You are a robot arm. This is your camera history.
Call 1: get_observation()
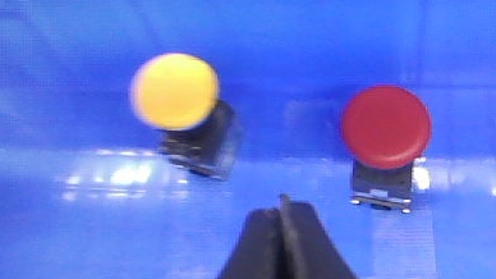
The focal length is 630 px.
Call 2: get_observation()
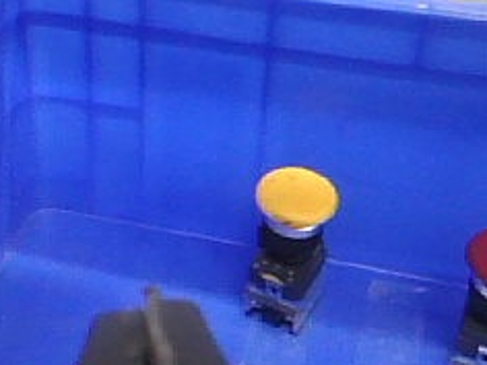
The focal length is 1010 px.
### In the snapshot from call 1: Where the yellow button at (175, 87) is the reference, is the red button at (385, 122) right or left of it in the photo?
right

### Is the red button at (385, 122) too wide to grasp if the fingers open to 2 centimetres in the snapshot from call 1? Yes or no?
yes

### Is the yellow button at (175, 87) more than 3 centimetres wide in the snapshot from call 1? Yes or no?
yes

